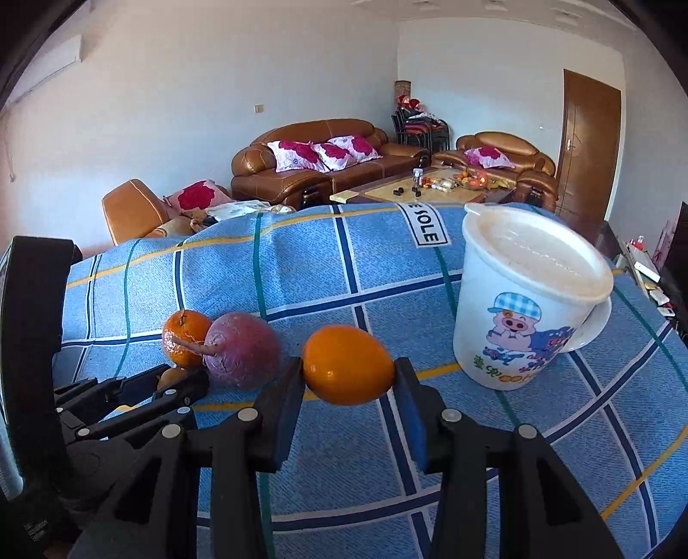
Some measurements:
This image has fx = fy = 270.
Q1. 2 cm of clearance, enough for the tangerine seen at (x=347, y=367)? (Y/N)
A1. N

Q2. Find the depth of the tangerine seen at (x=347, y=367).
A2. Depth: 10.2 cm.

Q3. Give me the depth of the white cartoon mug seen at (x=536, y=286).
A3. Looks like 9.3 cm.

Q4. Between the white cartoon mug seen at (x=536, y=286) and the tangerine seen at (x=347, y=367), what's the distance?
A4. My estimate is 8.8 cm.

